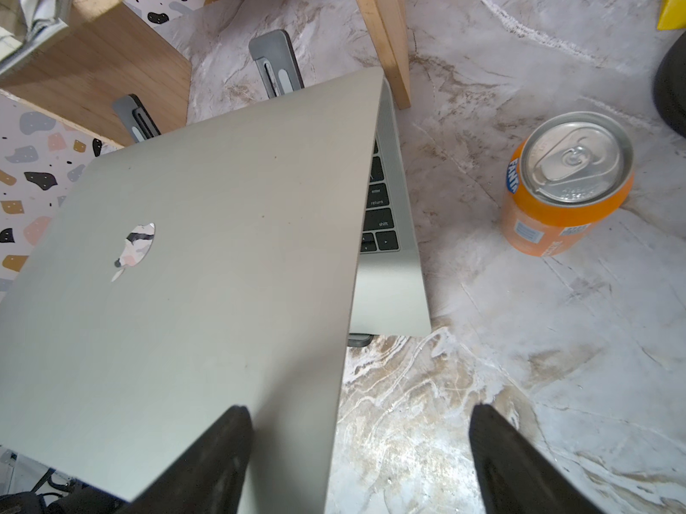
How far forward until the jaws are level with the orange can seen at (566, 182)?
~10.2 centimetres.

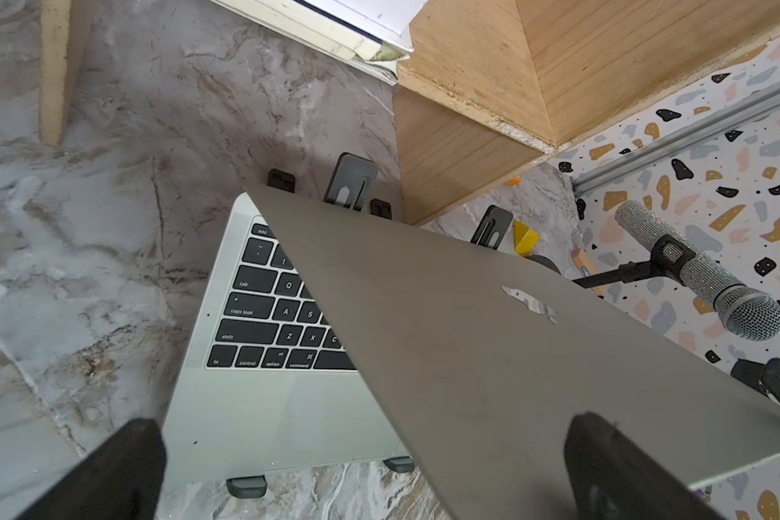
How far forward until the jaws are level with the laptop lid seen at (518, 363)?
~5.2 centimetres.

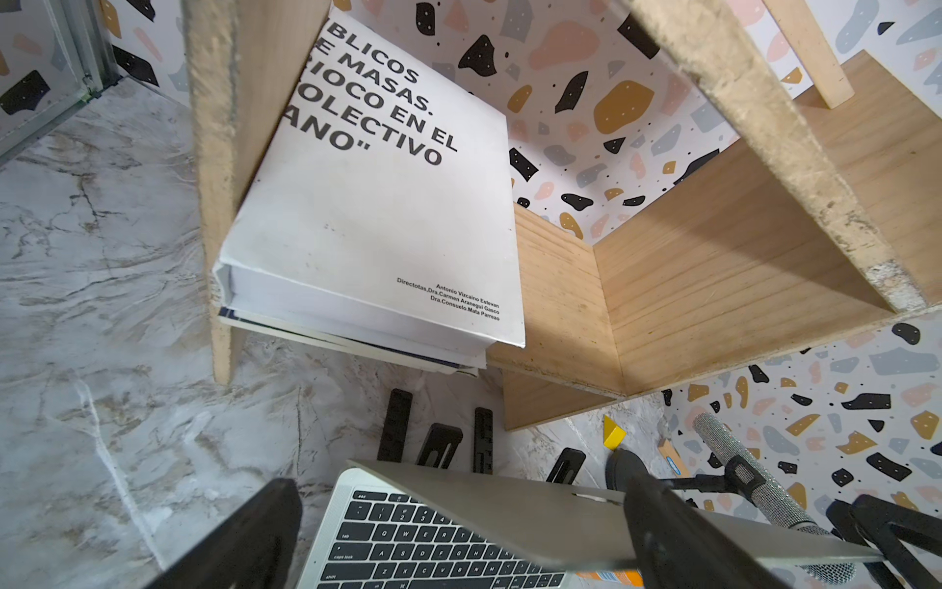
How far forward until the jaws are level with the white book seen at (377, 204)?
~12.2 centimetres.

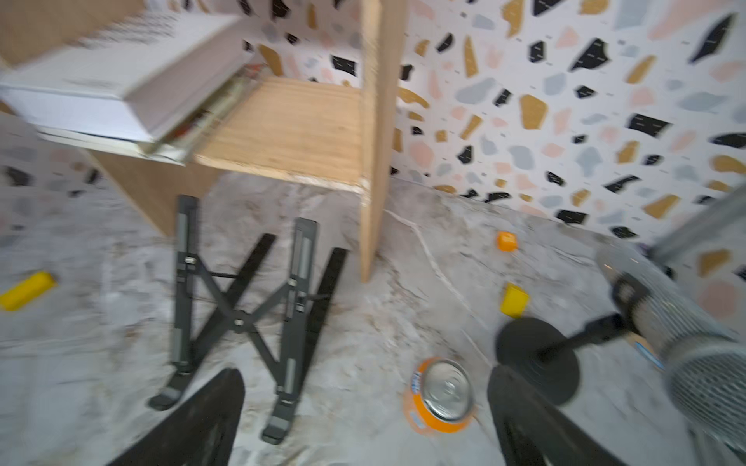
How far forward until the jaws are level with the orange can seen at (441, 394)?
~10.4 centimetres.

